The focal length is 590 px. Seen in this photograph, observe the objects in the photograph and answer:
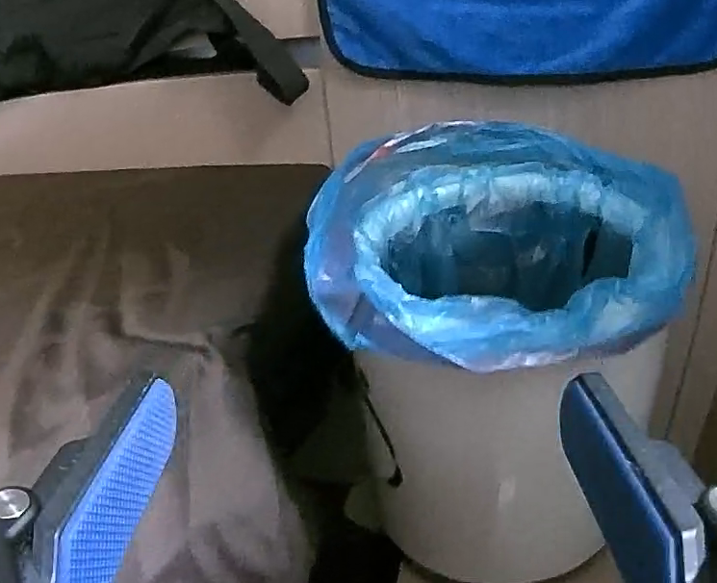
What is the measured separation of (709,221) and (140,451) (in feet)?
1.740

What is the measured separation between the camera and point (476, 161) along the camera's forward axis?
478mm

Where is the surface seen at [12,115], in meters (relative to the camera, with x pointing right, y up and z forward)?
(-0.423, 0.201, 0.606)

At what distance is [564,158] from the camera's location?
0.463 metres

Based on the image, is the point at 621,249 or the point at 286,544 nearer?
the point at 286,544

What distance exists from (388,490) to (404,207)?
0.220 metres

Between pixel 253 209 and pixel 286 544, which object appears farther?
pixel 253 209

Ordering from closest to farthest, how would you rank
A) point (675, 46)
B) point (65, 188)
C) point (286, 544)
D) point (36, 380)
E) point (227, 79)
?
1. point (36, 380)
2. point (286, 544)
3. point (675, 46)
4. point (227, 79)
5. point (65, 188)

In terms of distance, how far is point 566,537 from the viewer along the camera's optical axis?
0.404 m

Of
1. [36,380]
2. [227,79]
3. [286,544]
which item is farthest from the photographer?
[227,79]

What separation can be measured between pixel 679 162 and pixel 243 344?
391 mm

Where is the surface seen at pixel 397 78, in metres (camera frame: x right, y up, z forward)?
(0.033, 0.178, 0.474)

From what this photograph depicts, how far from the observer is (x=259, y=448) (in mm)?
356

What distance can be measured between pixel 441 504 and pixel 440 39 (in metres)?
0.353

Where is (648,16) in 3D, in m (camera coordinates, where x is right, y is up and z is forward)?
(0.229, 0.210, 0.388)

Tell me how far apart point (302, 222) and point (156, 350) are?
17.7 centimetres

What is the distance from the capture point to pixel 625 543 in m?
0.081

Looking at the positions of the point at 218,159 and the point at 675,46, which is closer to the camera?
the point at 675,46

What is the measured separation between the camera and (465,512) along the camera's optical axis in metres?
0.393

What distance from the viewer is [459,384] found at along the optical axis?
32.1cm

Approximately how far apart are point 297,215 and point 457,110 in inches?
6.47

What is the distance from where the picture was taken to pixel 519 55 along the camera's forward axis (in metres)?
0.433

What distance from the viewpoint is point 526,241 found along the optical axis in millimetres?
476
